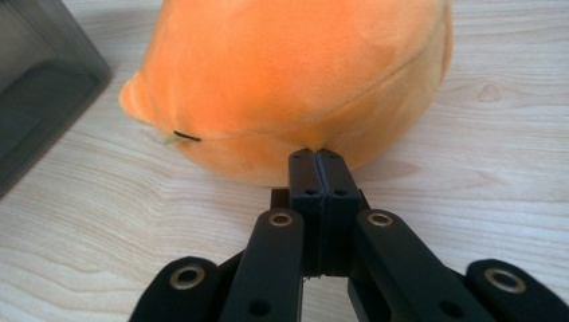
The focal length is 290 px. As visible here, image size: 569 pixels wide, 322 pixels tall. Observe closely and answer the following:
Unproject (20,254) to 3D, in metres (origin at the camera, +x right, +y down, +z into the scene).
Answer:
(-0.164, 0.058, 0.181)

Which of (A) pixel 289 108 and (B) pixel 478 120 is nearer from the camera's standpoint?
(A) pixel 289 108

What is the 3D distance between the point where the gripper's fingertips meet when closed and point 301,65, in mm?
44

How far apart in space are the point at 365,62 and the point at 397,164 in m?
0.070

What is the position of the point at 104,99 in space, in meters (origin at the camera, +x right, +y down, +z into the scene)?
(-0.155, -0.052, 0.250)

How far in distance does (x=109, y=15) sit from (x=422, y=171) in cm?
37.4

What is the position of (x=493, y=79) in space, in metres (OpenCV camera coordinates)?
(0.128, -0.050, 0.177)

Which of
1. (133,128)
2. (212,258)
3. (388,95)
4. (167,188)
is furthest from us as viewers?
(133,128)

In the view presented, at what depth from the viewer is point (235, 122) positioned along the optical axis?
0.415 feet

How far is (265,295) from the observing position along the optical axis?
0.164 feet

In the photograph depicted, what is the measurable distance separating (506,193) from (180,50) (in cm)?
16.8

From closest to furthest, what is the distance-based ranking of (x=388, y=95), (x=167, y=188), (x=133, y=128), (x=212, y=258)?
1. (x=388, y=95)
2. (x=212, y=258)
3. (x=167, y=188)
4. (x=133, y=128)

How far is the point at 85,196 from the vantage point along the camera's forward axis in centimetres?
19.5

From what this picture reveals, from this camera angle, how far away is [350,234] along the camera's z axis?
0.078 m

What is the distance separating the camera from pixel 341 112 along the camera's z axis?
0.119 m

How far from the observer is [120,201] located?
0.613 feet

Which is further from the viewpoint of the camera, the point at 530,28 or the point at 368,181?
the point at 530,28

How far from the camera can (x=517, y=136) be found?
155mm

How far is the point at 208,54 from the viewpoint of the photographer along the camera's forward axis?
125mm

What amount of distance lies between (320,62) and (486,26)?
0.545ft

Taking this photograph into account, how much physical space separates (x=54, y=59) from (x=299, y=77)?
0.854ft

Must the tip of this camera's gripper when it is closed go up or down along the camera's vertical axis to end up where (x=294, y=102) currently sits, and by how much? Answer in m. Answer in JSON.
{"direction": "up", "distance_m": 0.030}

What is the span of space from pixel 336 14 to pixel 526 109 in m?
0.129

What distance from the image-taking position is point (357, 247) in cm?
7.2

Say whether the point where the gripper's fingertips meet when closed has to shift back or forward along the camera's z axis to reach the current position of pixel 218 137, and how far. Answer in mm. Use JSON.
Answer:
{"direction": "forward", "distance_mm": 19}

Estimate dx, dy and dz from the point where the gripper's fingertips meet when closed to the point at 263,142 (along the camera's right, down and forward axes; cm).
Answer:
(-1.7, -1.4, 0.4)

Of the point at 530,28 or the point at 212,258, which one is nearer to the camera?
the point at 212,258
